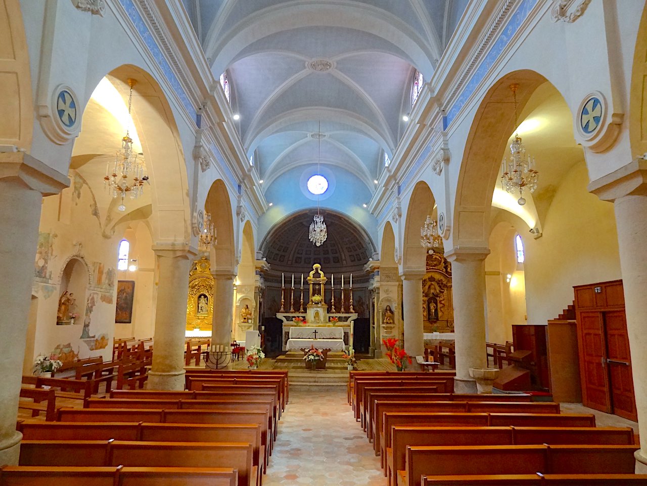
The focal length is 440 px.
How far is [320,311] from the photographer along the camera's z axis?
21.8 meters

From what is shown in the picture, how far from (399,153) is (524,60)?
823 centimetres

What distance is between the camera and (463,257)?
389 inches

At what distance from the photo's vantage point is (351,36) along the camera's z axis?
13.3 meters

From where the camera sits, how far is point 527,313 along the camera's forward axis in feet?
53.5

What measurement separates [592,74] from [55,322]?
47.3 ft

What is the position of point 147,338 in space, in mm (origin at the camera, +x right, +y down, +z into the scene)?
(-9344, 5081, 23266)

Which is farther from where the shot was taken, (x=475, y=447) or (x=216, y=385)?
(x=216, y=385)

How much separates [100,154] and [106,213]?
134 inches

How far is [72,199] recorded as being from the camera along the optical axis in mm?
13891

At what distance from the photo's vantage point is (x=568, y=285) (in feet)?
45.3

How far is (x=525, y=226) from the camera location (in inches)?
658

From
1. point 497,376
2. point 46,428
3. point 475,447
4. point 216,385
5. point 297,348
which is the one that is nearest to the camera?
point 475,447

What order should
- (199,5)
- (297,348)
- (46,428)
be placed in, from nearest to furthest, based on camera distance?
(46,428) < (199,5) < (297,348)

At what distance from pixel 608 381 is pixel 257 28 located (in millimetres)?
12174

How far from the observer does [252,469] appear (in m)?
4.61

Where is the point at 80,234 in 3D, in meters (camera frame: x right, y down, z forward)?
(-7.95, -0.29, 14.35)

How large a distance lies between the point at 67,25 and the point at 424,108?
336 inches

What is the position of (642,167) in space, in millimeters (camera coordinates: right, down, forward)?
(3013, -709, 4141)

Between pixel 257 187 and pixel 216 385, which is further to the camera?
pixel 257 187

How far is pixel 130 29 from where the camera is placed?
6965 millimetres

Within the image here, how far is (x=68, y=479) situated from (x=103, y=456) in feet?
2.22

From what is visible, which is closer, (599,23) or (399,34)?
(599,23)
